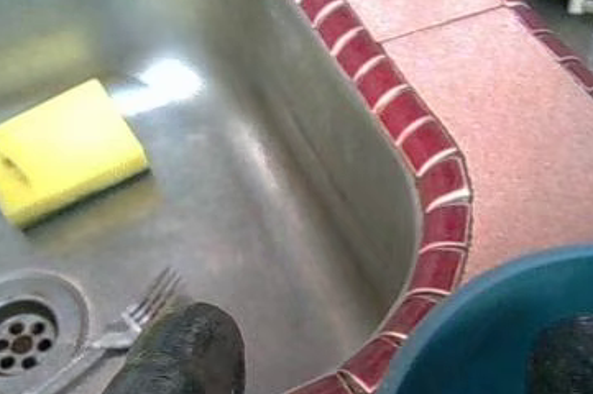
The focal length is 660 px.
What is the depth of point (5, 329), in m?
0.397
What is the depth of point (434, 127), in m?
0.252
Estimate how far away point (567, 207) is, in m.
0.232
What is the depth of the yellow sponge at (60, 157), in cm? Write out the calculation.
Physical size ≈ 6.9 cm
Edge pixels: (35, 106), (80, 197)
Apparent size = √((80 − 35)² + (197 − 106)²) = 102 px
Distance from the camera = focal length × physical size / apparent size = 660 × 6.9 / 102 = 44.6 cm
